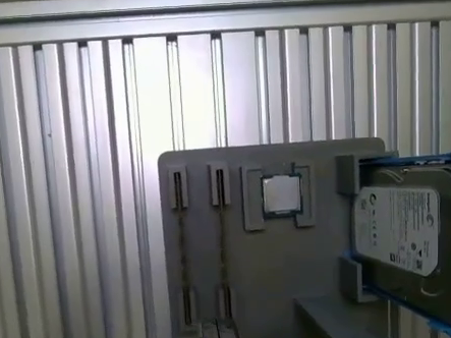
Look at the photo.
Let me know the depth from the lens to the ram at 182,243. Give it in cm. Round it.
36
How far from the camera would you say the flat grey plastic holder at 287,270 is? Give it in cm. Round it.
37
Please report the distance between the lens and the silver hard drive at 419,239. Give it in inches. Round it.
10
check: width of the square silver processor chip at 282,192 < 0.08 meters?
Yep
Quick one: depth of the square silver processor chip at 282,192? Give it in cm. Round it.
35
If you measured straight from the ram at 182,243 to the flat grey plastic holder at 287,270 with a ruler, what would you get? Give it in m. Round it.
0.10
